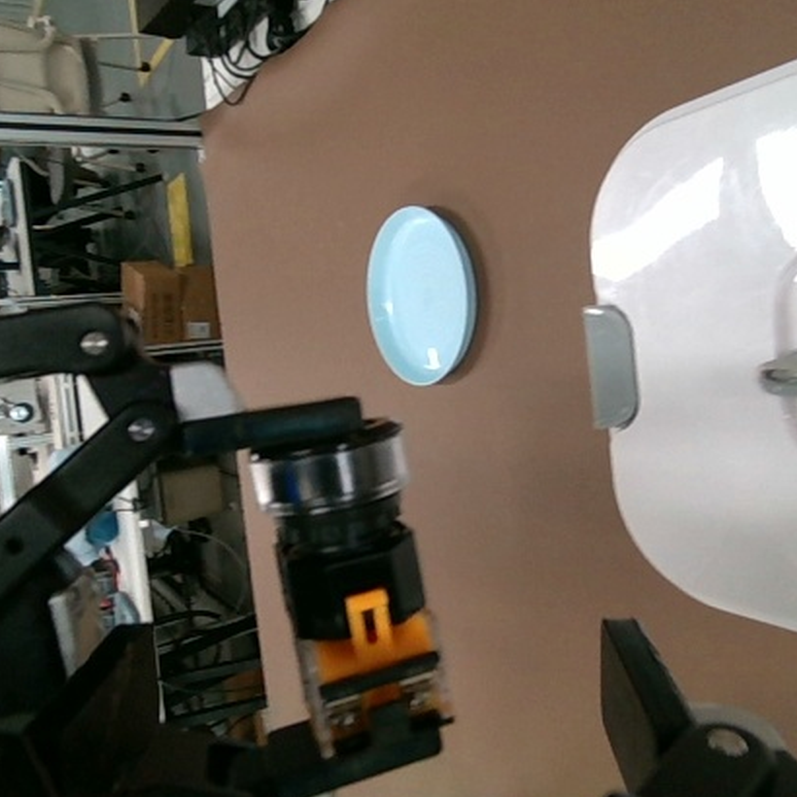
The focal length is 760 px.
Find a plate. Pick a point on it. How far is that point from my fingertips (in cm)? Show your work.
Where the fingertips would meet: at (379, 634), depth ≈ 16.4 cm
Plate: at (420, 278), depth ≈ 79.1 cm
Ahead = object depth - fingertip depth = 79.1 - 16.4 = 62.7 cm
Right of the fingertips ≈ 0.2 cm
Down from the fingertips ≈ -14.5 cm
Total distance = sqrt(ahead^2 + right^2 + down^2) = sqrt(62.7^2 + 0.2^2 + (-14.5)^2) = 64.4 cm
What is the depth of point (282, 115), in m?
1.04
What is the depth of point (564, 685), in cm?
68.4
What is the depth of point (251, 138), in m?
1.15
